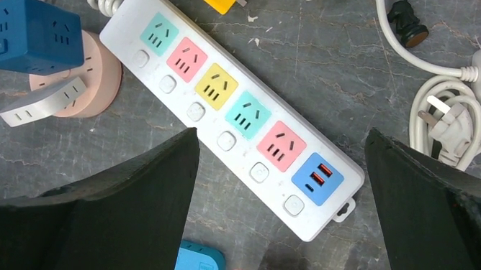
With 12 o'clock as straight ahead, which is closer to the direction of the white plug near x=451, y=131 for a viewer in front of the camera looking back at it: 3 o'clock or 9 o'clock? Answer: 9 o'clock
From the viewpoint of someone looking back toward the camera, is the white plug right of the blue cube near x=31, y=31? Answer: no
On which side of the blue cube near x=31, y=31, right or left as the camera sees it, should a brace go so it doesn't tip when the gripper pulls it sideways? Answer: right
